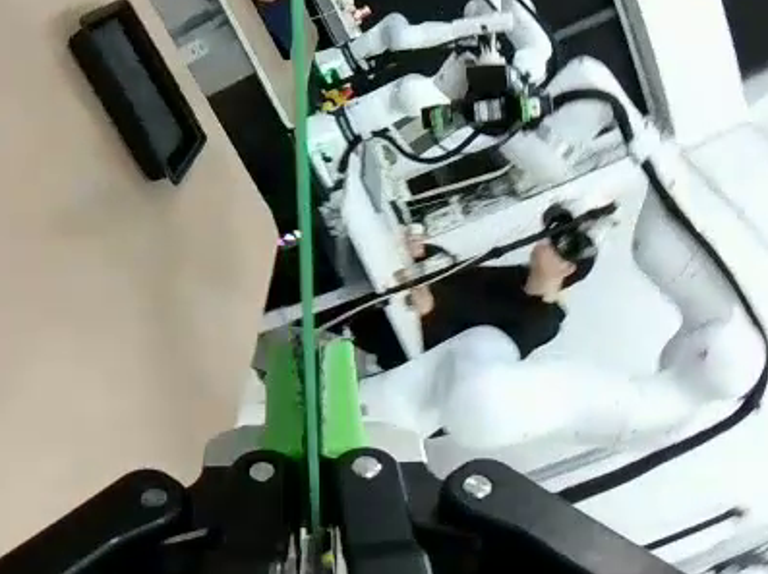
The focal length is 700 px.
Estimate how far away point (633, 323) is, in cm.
347.9
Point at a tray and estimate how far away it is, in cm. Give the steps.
Pixel: (136, 93)
Endpoints: (91, 11), (184, 172)
Size in pixels = sqrt((184 - 91)^2 + (172 - 11)^2) = 186 px
Physical size ≈ 18.9 cm
Depth = focal length * physical size / size in pixels = 700 * 18.9 / 186 = 71.1 cm
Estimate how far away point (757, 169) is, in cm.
387.2
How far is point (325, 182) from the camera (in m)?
1.977
